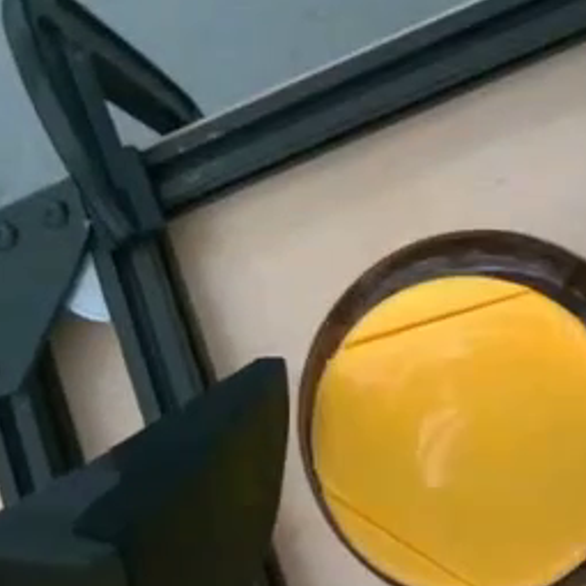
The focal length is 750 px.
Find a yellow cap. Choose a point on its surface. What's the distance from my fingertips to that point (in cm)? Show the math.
Where the fingertips would meet: pixel (475, 395), depth ≈ 11.0 cm
Yellow cap: pixel (474, 421), depth ≈ 9.9 cm
Forward = object depth − fingertip depth = 9.9 − 11.0 = -1.1 cm
Right of the fingertips ≈ -0.1 cm
Down from the fingertips ≈ 0.2 cm
Straight-line distance = √(forward² + right² + down²) = √((-1.1)² + (-0.1)² + 0.2²) = 1.1 cm
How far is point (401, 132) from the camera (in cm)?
25.0
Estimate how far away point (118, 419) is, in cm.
24.2
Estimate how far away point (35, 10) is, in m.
0.227
